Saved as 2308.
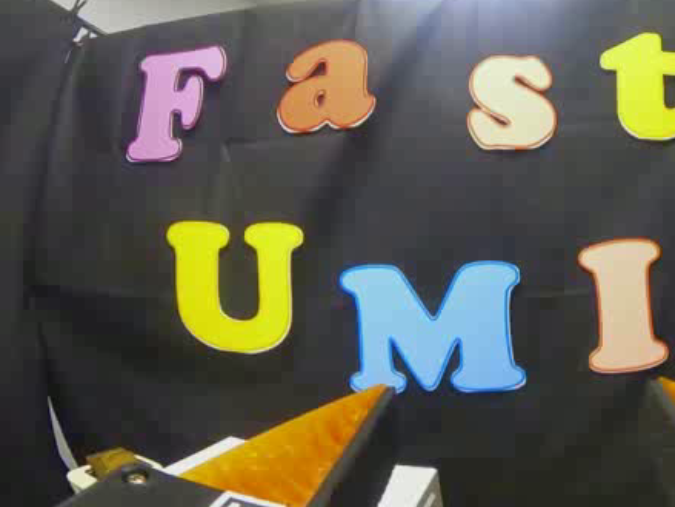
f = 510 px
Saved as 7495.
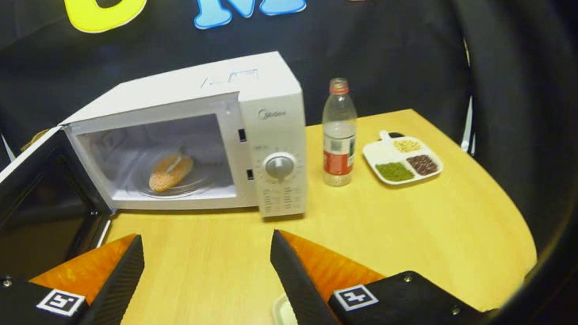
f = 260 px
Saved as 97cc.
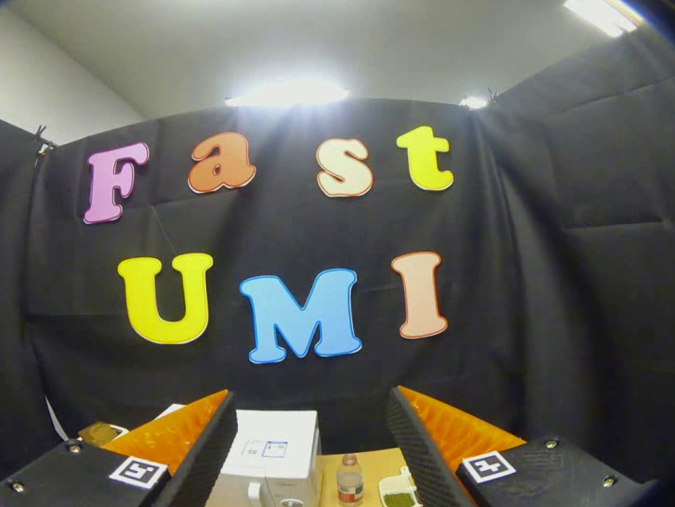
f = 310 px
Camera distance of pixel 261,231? 805 mm.
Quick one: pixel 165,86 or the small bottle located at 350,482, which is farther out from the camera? Pixel 165,86.
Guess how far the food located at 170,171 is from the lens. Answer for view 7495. 475 mm.
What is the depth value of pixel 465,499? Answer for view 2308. 810 mm.
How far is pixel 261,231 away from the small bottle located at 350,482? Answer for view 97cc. 741 mm.
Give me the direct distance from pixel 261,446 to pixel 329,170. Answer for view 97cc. 823 mm.
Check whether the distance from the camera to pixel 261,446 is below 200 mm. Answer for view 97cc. No.
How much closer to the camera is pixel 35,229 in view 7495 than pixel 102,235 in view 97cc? 518 mm.
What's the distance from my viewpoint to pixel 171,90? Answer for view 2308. 1046 mm.
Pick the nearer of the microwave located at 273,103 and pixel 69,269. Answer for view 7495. Pixel 69,269.
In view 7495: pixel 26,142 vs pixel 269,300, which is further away Pixel 26,142.
